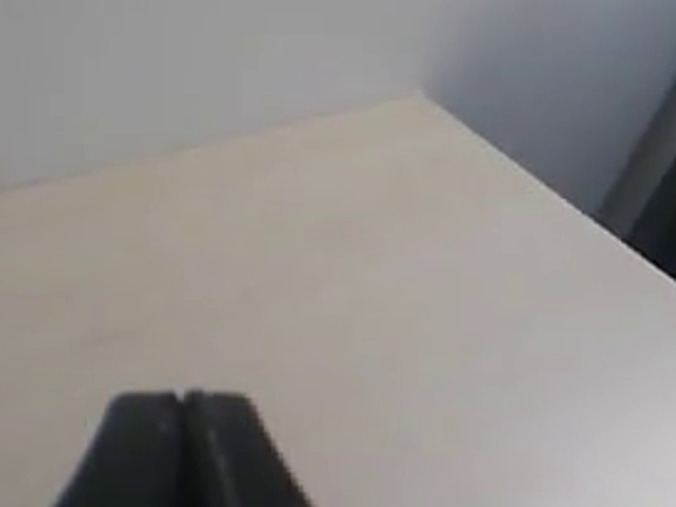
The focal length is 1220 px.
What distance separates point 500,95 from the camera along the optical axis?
1235 mm

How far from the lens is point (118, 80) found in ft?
2.653

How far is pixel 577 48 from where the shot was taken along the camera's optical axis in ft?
4.250

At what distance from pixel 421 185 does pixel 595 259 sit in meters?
0.145

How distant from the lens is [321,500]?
683 millimetres

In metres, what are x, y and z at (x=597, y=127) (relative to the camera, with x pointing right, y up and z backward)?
(0.299, 0.148, -1.470)

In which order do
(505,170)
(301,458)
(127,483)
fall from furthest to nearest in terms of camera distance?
(505,170) > (301,458) > (127,483)

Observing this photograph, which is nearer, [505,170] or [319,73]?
[319,73]

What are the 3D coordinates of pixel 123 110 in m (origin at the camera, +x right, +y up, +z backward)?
(-0.148, 0.099, -0.833)

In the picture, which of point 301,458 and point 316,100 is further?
point 316,100

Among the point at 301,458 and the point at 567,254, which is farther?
the point at 567,254

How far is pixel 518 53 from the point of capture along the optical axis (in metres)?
1.208

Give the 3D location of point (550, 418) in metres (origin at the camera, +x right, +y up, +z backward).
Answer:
(0.132, -0.103, -0.813)

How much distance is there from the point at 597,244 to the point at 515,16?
0.846ft

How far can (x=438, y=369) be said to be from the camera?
813 mm

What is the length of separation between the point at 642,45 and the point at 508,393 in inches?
28.08

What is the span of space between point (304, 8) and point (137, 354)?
1.055ft

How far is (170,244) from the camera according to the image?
2.678 ft

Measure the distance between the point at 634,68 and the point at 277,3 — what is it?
0.671 meters

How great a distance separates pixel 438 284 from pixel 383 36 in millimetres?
237

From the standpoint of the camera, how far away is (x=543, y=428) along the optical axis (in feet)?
2.635

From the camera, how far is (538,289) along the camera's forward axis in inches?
36.71

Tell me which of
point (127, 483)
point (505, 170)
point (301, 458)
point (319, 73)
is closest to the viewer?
point (127, 483)
